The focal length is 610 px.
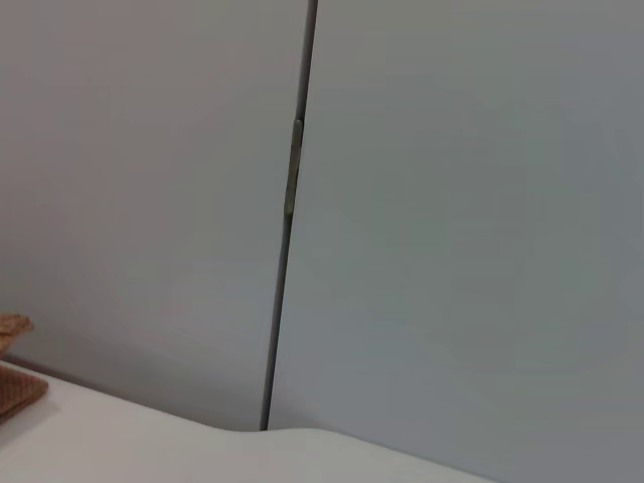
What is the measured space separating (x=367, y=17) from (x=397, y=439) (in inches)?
7.89

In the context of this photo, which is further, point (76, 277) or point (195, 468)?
point (76, 277)

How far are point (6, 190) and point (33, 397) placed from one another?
114 mm

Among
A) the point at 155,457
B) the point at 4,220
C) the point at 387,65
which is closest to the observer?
the point at 387,65

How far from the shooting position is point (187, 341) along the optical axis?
0.33 meters

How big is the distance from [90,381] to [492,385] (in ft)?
0.76

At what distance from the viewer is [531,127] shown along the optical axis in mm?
244

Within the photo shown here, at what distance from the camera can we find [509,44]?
0.24 meters

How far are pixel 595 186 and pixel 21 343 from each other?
327mm

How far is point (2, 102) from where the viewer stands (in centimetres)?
32.2

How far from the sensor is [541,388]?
27.6cm

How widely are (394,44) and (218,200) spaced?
4.42 inches

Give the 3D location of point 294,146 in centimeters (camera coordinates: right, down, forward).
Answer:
(-1.6, -4.4, 27.8)

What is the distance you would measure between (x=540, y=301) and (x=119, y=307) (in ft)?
0.72

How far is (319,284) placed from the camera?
11.65 inches

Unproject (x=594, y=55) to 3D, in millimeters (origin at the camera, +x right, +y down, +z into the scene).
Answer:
(99, -70, 230)

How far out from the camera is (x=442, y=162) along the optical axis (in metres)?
0.26

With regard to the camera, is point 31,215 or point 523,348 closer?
point 523,348

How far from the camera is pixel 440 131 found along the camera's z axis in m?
0.26

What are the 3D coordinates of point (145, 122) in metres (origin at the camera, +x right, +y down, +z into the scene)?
(-0.090, -0.059, 0.299)

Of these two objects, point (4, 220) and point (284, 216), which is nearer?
point (284, 216)

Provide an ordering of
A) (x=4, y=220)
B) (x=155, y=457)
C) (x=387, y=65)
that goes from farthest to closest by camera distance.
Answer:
(x=4, y=220) > (x=155, y=457) > (x=387, y=65)

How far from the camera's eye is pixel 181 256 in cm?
31.6
